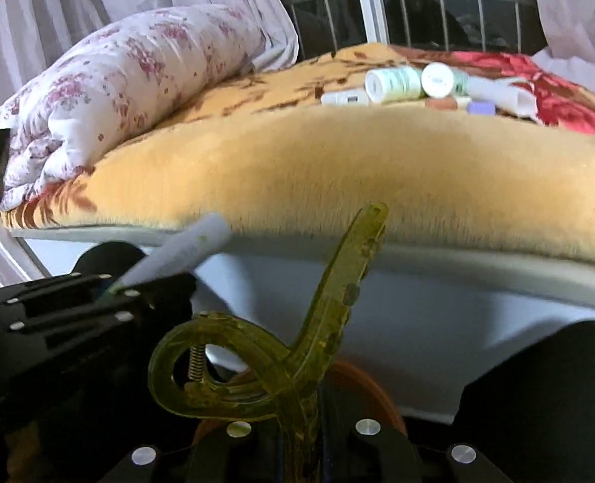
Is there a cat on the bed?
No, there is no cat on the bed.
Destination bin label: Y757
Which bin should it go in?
It should go in bin Y757.
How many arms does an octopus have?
Eight arms
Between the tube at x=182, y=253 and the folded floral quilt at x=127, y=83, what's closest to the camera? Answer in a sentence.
The tube at x=182, y=253 and the folded floral quilt at x=127, y=83 differ in depth, and the closer of them is the tube.
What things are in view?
Floral bedding, fuzzy blanket, small containers, yellow-green claw clip, black gripper parts
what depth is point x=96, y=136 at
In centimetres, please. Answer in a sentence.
In this image, the depth of point x=96, y=136 is roughly 35.4 centimetres.
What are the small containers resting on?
They are resting on the fuzzy blanket on the bed.
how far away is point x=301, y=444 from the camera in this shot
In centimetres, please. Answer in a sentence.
Relative to the camera, point x=301, y=444 sits at a depth of 8.2 centimetres.
